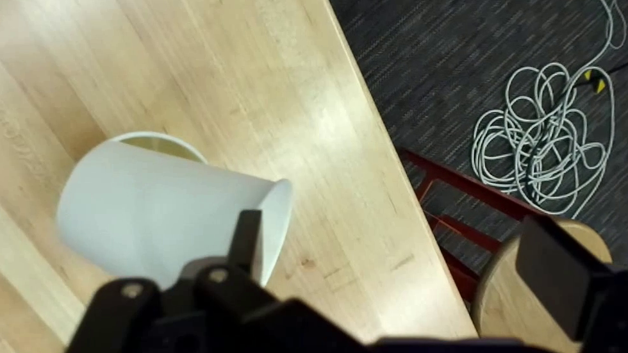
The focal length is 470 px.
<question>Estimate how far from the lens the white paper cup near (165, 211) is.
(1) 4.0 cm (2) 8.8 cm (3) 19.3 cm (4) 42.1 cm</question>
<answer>3</answer>
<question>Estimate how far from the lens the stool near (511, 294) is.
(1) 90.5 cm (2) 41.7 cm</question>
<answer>1</answer>
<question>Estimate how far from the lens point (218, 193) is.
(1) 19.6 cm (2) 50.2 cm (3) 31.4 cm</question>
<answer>1</answer>
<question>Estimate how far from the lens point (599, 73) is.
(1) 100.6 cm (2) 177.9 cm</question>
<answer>2</answer>
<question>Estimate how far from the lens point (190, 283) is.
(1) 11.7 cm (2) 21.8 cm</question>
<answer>1</answer>
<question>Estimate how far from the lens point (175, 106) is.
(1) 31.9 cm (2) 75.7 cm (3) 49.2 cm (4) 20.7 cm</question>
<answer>1</answer>
